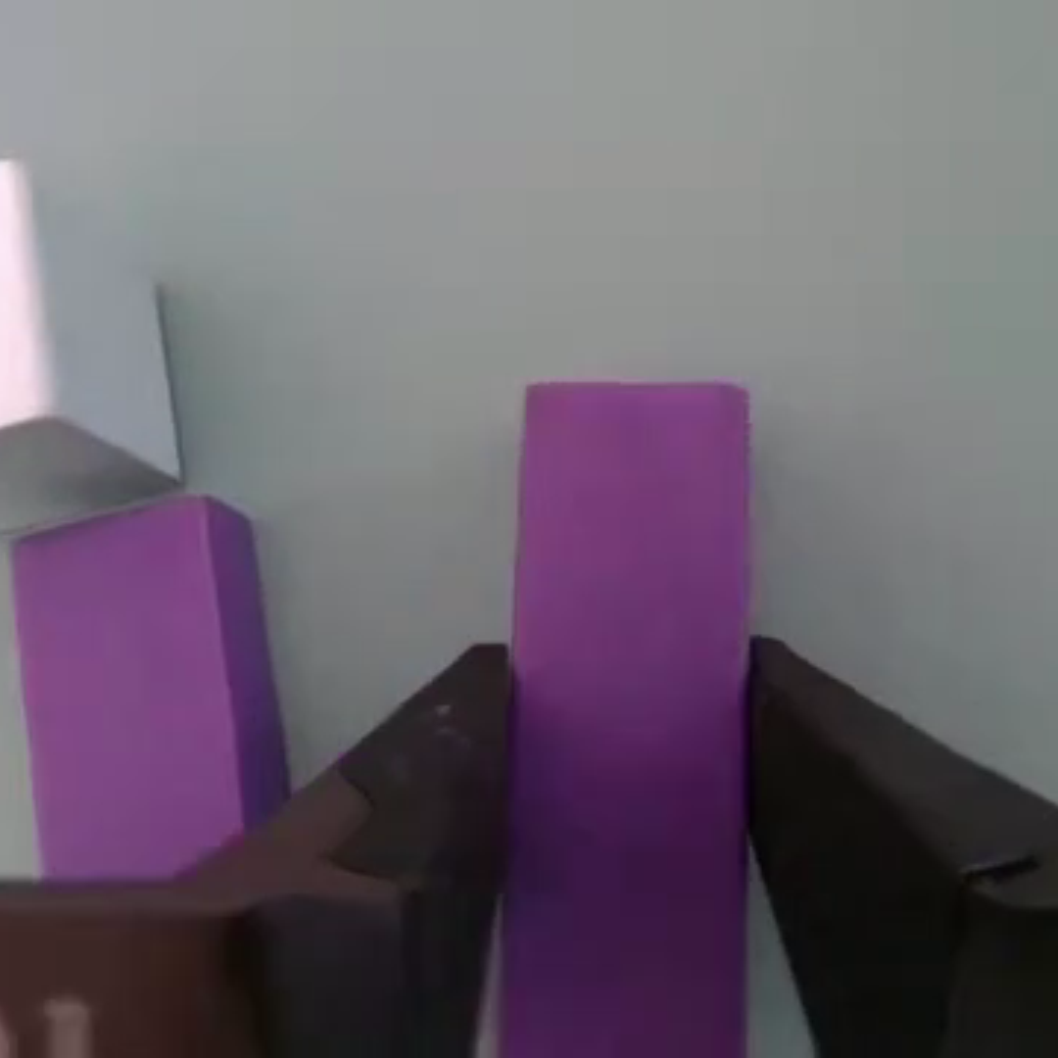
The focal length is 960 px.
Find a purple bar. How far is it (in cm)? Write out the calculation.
Location: (627, 871)
Endpoints: (514, 720), (741, 722)
Span in pixels = √((741 − 514)² + (722 − 720)²) = 227 px
Physical span ≈ 2.2 cm
Depth = focal length × physical span ÷ span in pixels = 960 × 2.2 ÷ 227 = 9.3 cm
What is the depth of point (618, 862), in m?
0.09
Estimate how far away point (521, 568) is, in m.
0.10
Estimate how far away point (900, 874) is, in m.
0.07
